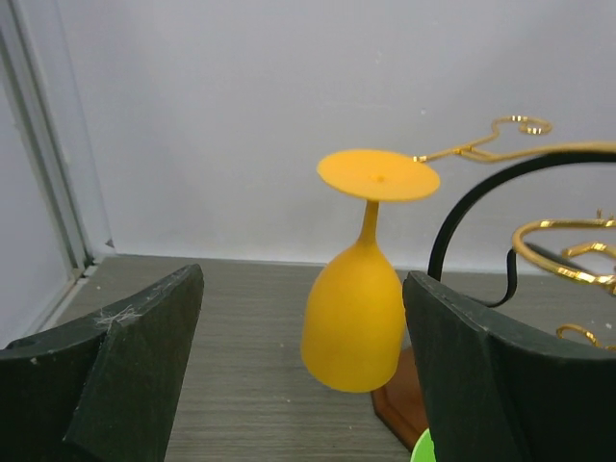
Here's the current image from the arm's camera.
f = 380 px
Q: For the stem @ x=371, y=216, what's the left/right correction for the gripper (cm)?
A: 4.2cm right
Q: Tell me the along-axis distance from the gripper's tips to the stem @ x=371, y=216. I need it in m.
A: 0.080m
